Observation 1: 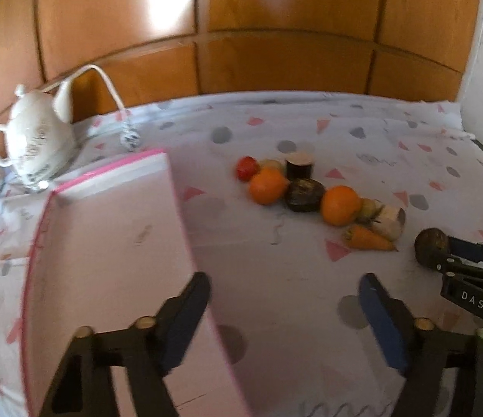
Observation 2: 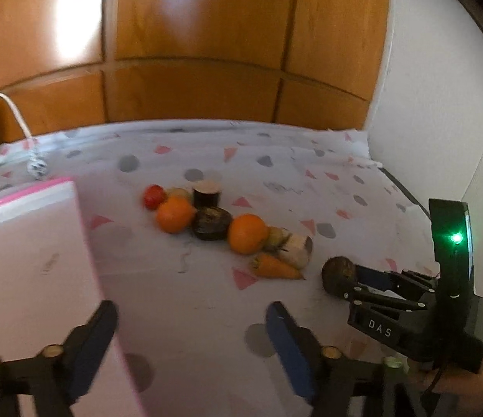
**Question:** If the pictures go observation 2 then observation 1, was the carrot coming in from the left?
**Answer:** Yes

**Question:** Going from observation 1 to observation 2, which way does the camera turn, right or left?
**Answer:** Right

